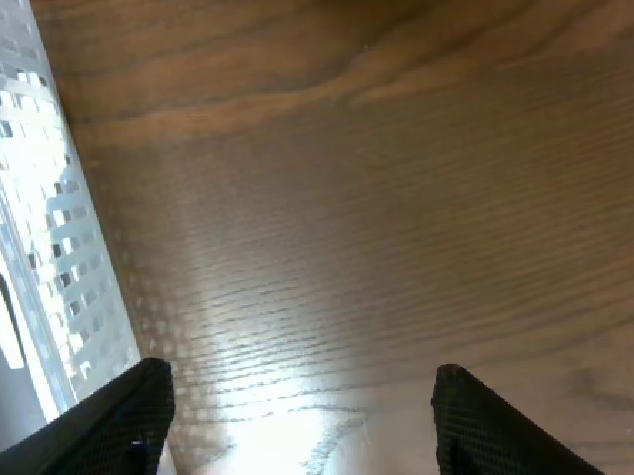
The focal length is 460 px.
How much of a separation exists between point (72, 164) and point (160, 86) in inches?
2.46

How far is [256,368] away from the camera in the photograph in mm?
273

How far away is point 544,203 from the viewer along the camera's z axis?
261 millimetres

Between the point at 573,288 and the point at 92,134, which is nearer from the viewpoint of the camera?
the point at 92,134

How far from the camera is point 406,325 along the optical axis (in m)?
0.27

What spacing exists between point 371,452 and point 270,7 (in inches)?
10.32

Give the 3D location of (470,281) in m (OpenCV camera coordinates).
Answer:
(0.087, 0.025, 0.268)

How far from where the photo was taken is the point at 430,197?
258mm

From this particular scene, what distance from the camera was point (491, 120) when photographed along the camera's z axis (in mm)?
251

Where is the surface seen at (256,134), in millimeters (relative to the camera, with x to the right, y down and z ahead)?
(-33, -55, 248)

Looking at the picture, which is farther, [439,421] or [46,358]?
[46,358]

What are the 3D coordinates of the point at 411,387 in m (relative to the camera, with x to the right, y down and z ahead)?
(0.056, 0.089, 0.279)

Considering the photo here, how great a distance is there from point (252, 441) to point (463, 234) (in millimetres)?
176

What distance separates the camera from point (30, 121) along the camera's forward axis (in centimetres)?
20.3

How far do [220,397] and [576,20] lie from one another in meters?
0.29

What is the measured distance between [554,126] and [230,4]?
18.4cm

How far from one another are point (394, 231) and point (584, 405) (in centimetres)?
15.9

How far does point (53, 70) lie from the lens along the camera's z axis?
0.24 m

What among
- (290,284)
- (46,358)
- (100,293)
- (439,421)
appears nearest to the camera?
(439,421)

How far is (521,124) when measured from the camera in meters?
0.25

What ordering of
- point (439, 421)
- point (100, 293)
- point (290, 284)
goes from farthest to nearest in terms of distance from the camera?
point (290, 284)
point (100, 293)
point (439, 421)

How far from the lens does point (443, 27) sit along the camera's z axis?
241 mm
